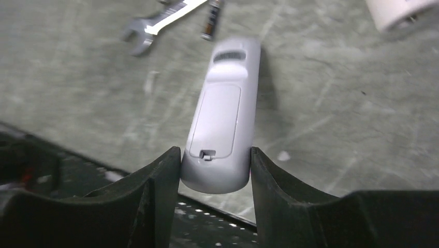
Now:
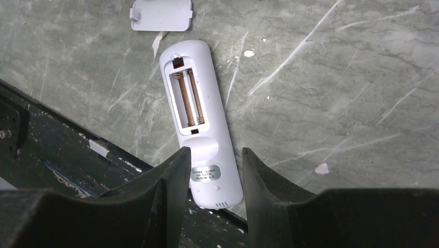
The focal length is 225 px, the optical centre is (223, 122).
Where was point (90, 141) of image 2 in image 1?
[107, 172]
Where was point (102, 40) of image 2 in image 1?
[111, 92]
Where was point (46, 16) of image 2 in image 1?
[72, 83]
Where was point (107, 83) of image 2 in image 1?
[117, 123]
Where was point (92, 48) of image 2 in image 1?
[104, 99]
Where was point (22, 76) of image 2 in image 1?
[55, 132]
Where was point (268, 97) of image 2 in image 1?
hidden
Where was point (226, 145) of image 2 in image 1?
moved
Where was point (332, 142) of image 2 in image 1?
[285, 132]
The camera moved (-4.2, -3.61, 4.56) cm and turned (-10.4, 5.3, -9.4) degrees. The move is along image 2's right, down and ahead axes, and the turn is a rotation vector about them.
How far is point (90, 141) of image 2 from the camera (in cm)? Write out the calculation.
In image 1: (107, 172)
Lens distortion: small
Corrected for the turn = (107, 172) rotated by (10.4, -5.3, 9.4) degrees = (78, 110)
Disparity in y = 110 - 141 = -31 px
Pixels from centre = 110 - 122 = -12 px
Depth = (focal length × move down - pixels from centre × move ahead) / disparity = (225 × (-3.61) - (-12) × 4.56) / (-31) = (-812.25 - (-54.72)) / (-31) = -757.53 / (-31) = 24.4 cm
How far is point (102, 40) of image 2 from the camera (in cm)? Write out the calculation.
In image 1: (111, 92)
Lens distortion: small
Corrected for the turn = (111, 92) rotated by (10.4, -5.3, 9.4) degrees = (88, 24)
Disparity in y = 24 - 40 = -16 px
Pixels from centre = 24 - 122 = -98 px
Depth = (focal length × move down - pixels from centre × move ahead) / disparity = (225 × (-3.61) - (-98) × 4.56) / (-16) = (-812.25 - (-446.88)) / (-16) = -365.37 / (-16) = 22.8 cm
